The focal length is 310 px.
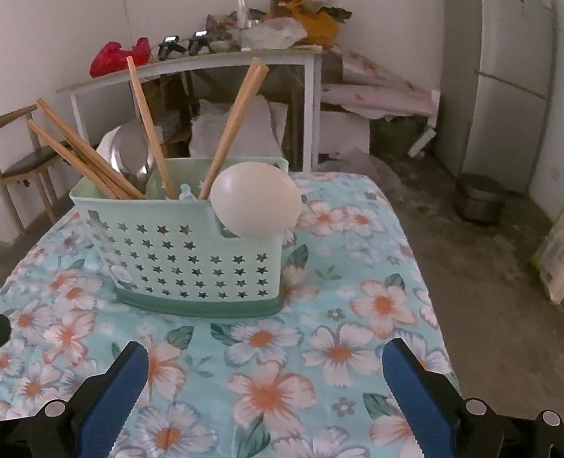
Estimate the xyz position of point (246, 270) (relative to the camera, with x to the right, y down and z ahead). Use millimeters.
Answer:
(-29, 35, 249)

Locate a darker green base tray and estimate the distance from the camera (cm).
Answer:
(204,307), 27.3 cm

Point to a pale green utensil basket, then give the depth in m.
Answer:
(199,255), 0.233 m

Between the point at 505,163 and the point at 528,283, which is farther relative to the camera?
the point at 505,163

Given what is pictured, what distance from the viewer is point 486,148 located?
1.513 metres

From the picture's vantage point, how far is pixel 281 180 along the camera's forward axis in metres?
0.174

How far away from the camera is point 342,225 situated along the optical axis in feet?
1.247

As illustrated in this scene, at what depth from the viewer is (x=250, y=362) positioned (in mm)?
233

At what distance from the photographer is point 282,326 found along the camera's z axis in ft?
0.877

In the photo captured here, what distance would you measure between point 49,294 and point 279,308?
275mm

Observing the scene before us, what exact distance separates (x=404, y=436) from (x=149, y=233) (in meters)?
0.249

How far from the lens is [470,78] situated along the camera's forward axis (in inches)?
54.97

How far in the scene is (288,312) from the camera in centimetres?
28.2

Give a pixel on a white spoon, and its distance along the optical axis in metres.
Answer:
(256, 205), 0.178 metres

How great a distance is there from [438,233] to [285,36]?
3.372 ft

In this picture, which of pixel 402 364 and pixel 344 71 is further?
pixel 344 71

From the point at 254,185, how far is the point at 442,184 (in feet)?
5.980

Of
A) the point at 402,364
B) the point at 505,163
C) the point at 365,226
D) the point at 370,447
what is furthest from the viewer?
the point at 505,163

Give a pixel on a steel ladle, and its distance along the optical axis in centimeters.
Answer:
(133, 153), 23.1 centimeters

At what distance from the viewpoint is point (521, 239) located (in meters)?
1.228

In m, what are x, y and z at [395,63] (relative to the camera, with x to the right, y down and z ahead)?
(0.815, -1.201, 1.845)
